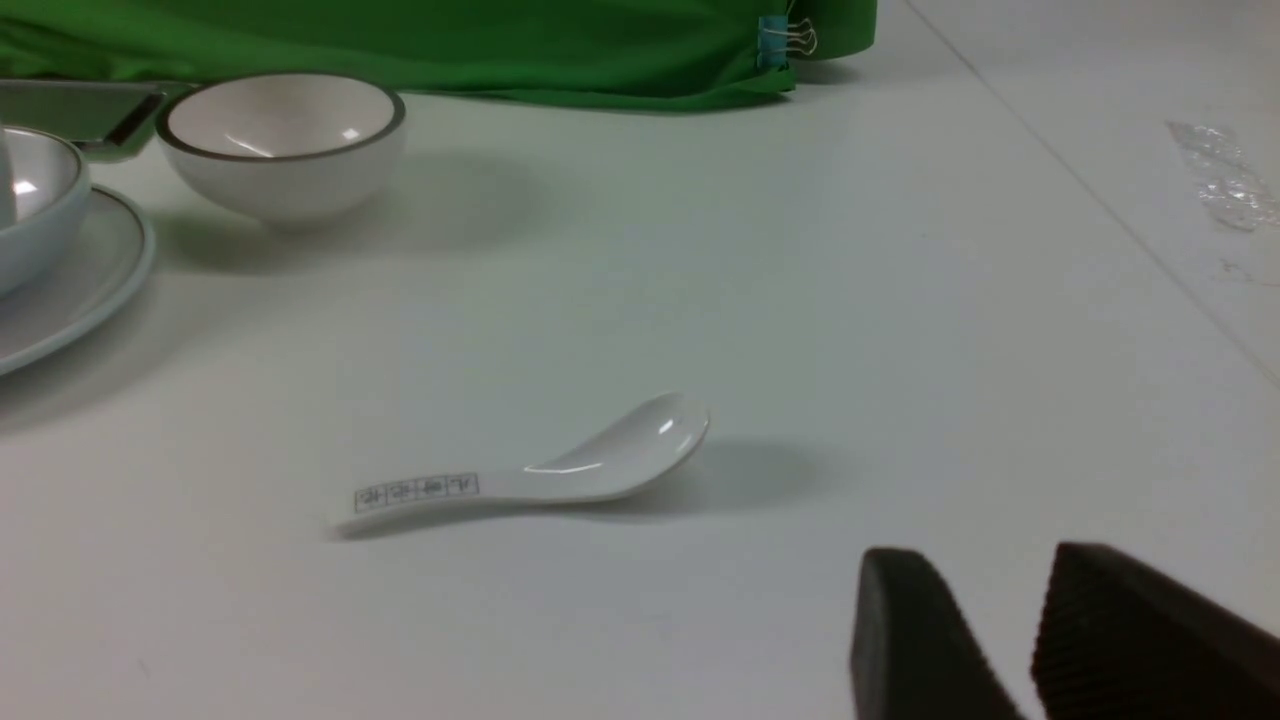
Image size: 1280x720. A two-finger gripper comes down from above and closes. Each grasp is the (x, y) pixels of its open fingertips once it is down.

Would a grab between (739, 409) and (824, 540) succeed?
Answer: No

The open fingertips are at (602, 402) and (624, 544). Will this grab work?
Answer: Yes

